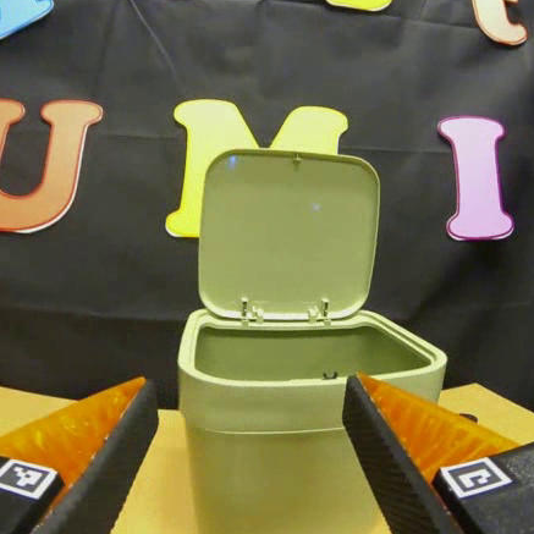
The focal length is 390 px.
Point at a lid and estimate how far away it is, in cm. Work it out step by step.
Location: (288, 220)
Edges: (201, 230), (375, 241)
Size in pixels = √((375 - 201)² + (241 - 230)²) = 174 px
Real size ≈ 17.6 cm
Depth = focal length × real size / size in pixels = 390 × 17.6 / 174 = 39.4 cm
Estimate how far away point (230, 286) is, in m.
0.391
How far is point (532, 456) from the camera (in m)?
0.061
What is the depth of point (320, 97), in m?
0.726
